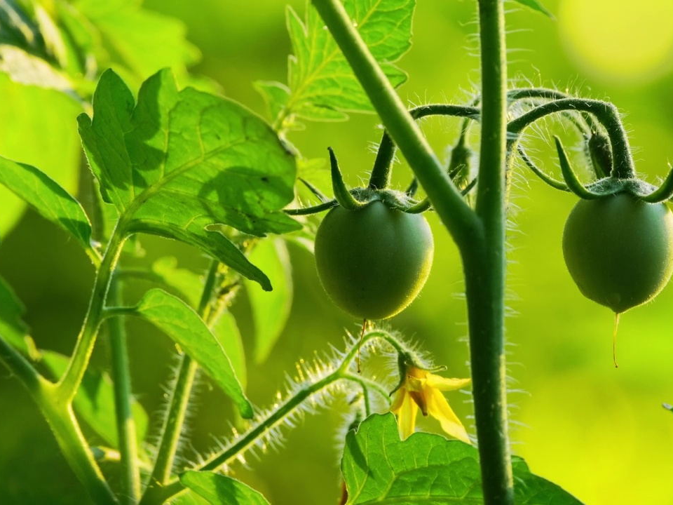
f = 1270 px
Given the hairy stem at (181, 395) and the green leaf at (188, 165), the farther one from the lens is the hairy stem.
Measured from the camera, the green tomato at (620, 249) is 23.2 cm away.
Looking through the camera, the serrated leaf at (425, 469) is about 22.7 cm away.
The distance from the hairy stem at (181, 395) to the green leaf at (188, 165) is 7.5 cm.
